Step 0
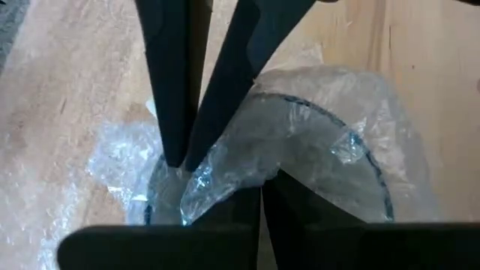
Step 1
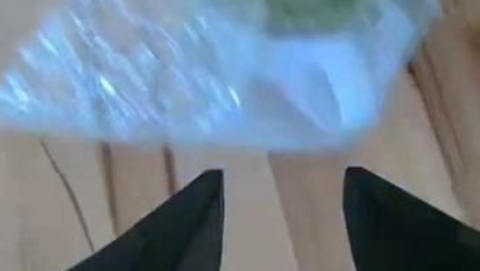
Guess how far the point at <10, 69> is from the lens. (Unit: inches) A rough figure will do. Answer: around 10 inches
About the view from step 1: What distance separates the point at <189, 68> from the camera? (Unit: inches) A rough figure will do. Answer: around 10 inches
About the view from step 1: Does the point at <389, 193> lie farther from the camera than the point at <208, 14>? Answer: no
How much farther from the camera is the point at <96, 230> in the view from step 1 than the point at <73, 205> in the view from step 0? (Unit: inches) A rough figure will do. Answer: 2 inches
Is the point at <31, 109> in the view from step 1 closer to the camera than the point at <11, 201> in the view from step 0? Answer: no
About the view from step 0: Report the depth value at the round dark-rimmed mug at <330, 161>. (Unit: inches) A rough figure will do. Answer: around 4 inches
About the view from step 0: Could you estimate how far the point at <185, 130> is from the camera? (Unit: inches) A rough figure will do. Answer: around 3 inches
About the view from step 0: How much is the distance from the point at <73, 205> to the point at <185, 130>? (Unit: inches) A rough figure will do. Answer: around 6 inches
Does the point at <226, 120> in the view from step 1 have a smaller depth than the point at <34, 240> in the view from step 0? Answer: no
